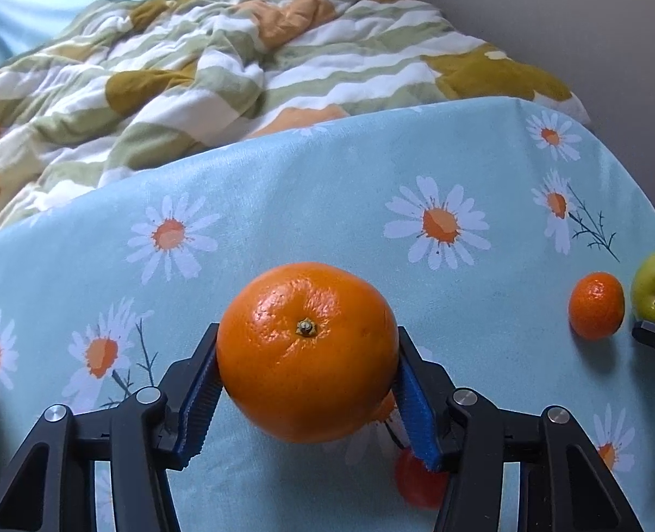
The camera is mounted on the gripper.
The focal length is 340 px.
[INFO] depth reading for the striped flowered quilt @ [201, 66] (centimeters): 42.3
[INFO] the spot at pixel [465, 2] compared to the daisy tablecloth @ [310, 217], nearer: daisy tablecloth @ [310, 217]
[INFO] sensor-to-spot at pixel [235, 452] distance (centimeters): 12.4
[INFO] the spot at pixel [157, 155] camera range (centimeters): 34.0
